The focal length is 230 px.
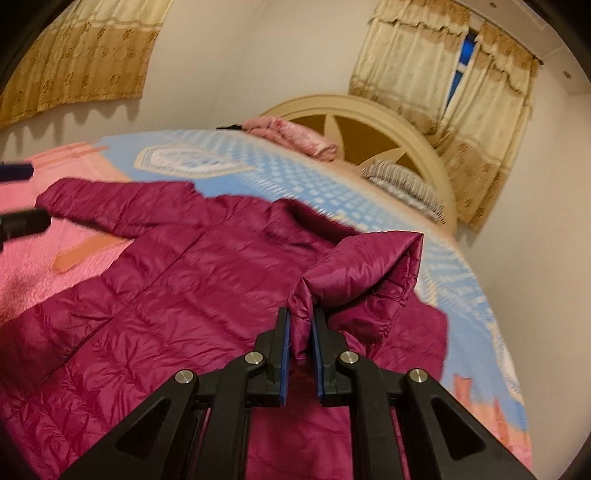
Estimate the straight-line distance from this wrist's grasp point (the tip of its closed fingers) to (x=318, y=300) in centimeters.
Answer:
2.6

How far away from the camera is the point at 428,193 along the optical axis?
1212 mm

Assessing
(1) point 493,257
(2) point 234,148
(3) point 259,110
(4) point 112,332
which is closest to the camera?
(4) point 112,332

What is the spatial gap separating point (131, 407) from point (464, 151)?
188.2 cm

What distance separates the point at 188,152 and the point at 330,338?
2.374 feet

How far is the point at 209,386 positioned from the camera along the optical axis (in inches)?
2.41

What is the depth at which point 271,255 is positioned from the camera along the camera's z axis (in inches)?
12.38

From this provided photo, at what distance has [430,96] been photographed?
1.113 meters

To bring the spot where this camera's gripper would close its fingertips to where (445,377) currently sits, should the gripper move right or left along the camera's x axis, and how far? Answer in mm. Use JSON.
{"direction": "right", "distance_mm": 230}

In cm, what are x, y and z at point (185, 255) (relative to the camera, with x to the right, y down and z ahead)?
(-13.3, 0.2, 24.7)

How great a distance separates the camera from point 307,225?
1.350 feet

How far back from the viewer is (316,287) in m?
0.108

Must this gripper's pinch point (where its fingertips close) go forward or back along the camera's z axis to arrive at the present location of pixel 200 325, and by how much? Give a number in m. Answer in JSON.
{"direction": "forward", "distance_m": 0.055}

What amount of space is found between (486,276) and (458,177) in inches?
33.11

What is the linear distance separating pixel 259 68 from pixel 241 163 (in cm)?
158.3

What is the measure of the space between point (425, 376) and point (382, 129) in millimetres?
1669

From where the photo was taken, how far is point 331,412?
15.9 centimetres

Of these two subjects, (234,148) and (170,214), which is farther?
(234,148)

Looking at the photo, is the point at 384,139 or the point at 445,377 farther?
the point at 384,139

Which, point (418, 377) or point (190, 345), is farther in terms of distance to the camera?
point (190, 345)

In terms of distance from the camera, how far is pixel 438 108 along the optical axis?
1118 mm

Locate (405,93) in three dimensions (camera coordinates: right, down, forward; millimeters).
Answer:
(770, -1152, 1199)

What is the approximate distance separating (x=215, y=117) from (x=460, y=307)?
231.7 cm

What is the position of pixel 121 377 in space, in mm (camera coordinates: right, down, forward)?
(-134, 94, 114)

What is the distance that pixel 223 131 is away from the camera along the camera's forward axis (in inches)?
41.74

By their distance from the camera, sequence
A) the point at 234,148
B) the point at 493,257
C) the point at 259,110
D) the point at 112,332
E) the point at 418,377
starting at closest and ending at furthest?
the point at 418,377
the point at 112,332
the point at 234,148
the point at 493,257
the point at 259,110

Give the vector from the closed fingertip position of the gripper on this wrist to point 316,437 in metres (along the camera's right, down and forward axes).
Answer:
(0.013, 0.108, 0.006)
